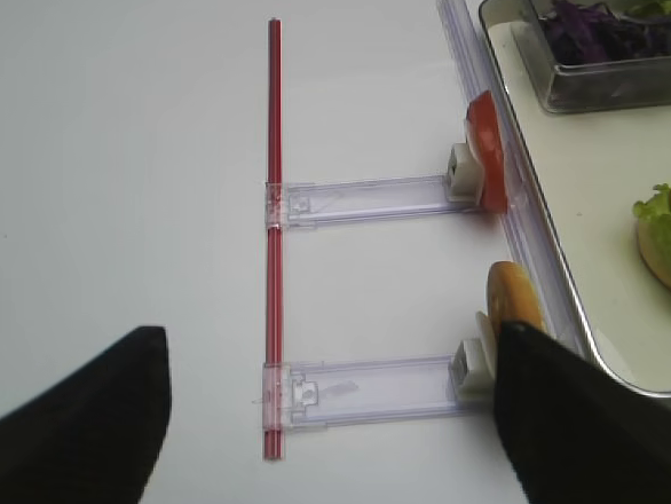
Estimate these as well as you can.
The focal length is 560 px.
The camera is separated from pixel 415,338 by 35.3 centimeters.
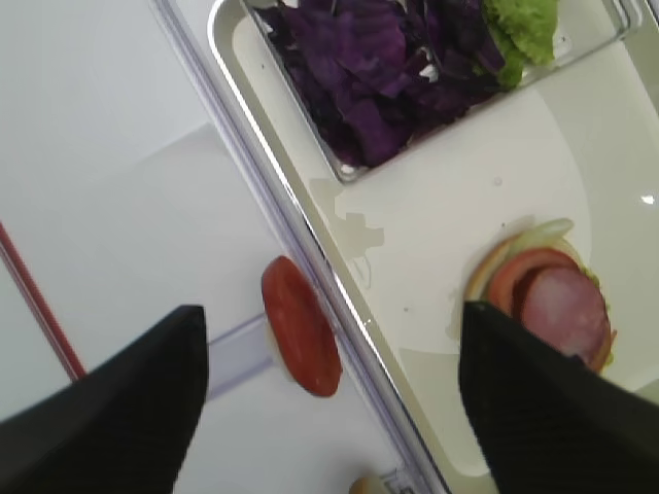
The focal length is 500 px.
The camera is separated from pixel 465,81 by 31.5 centimeters.
